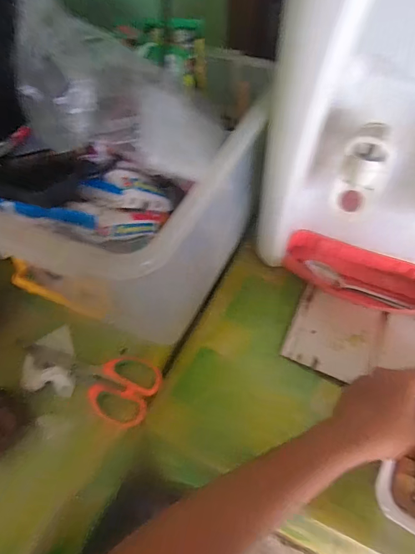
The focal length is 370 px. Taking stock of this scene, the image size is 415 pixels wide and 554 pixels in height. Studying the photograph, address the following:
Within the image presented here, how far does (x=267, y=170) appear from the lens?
16.59 inches

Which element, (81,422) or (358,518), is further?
(81,422)

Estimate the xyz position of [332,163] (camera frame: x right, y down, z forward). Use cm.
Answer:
(13.7, -12.5, 40.1)

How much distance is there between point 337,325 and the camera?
49.2cm

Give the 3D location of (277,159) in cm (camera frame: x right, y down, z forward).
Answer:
(7.6, -12.7, 39.5)

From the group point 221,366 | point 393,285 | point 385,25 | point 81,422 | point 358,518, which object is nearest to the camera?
point 385,25

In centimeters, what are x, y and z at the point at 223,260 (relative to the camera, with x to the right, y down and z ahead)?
(2.2, -2.3, 50.0)

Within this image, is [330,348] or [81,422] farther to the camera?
[330,348]

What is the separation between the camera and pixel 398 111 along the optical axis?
1.105 feet

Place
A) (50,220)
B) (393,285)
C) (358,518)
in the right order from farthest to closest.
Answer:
(393,285) > (358,518) > (50,220)

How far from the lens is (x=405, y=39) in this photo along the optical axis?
0.253m

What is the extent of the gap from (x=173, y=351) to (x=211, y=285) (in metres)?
0.101

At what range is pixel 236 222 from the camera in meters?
0.482

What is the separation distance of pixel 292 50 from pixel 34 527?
1.659 ft

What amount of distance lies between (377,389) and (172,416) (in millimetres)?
226

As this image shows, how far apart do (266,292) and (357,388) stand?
188 millimetres

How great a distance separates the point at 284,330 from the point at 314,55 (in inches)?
12.57

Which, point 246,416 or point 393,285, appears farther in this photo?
point 393,285

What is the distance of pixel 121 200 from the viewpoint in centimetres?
36.6

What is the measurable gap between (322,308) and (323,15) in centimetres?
34.7

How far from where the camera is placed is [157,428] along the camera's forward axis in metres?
0.424

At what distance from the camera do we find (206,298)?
0.502m

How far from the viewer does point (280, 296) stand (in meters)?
0.518
